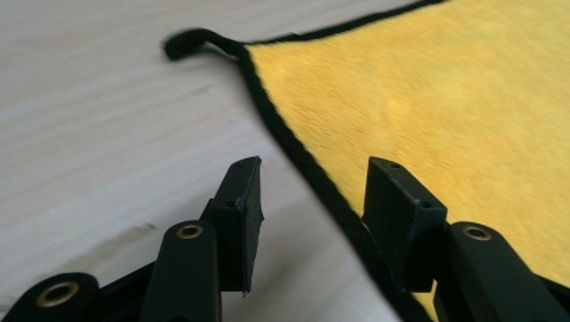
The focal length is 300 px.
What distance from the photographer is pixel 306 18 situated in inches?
8.36

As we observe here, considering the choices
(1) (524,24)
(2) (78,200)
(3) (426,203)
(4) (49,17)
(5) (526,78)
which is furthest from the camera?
(1) (524,24)

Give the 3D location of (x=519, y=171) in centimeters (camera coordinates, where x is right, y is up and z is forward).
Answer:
(13.4, -0.6, 17.0)

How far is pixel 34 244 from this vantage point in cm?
11.9

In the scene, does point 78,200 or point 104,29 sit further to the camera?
point 104,29

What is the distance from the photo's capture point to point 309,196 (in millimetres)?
145

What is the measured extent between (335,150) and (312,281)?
6.7 cm

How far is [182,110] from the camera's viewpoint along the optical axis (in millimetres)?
160

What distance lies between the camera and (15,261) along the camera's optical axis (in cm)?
11.5

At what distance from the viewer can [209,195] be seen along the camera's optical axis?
13.9 cm

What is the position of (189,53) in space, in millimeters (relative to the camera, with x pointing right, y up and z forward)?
(-57, 64, 180)

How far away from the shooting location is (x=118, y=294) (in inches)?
2.47

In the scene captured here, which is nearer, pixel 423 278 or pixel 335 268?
pixel 423 278

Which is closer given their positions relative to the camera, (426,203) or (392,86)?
(426,203)

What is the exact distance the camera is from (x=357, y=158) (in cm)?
16.0

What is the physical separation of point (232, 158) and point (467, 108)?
151 mm

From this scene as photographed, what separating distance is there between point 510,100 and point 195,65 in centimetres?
20.5

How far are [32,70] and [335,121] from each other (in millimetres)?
165

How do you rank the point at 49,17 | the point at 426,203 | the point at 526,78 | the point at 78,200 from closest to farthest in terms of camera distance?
the point at 426,203 → the point at 78,200 → the point at 49,17 → the point at 526,78

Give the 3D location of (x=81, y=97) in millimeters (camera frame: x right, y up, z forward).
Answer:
(-105, 33, 155)

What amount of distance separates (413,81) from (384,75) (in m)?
0.020

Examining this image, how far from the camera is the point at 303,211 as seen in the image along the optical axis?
0.462 ft

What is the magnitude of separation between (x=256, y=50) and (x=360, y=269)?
139mm
